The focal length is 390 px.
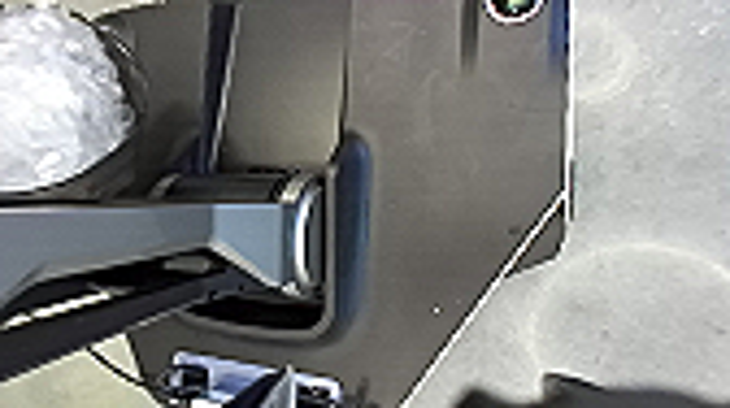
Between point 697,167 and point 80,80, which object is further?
point 697,167

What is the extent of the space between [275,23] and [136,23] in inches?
7.19

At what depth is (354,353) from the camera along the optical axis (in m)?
0.405

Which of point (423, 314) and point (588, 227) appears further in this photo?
point (588, 227)

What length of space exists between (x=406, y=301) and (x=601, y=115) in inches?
18.11

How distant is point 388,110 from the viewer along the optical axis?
410mm

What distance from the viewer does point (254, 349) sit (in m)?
0.443

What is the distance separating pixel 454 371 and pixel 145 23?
2.370ft

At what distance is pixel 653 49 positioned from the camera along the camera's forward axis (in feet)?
1.920

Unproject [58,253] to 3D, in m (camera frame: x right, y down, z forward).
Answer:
(-0.142, 0.023, 0.182)

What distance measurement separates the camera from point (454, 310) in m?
0.379

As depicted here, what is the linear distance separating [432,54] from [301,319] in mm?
309

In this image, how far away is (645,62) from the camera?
0.590 metres

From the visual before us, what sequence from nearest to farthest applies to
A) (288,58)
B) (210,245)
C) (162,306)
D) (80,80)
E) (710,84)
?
(162,306) → (210,245) → (80,80) → (288,58) → (710,84)

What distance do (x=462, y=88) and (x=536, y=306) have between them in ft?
1.439

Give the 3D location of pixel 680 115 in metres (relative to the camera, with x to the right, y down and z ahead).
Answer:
(0.471, -0.133, 0.584)

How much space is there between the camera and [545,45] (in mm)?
373

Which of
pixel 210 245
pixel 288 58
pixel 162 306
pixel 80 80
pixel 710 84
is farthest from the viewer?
pixel 710 84

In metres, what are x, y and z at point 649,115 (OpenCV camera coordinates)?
(0.434, -0.135, 0.594)

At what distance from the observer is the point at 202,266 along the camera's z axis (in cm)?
28.1

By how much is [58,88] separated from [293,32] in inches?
10.53

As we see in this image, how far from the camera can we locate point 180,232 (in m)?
0.241

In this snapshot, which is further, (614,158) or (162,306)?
(614,158)
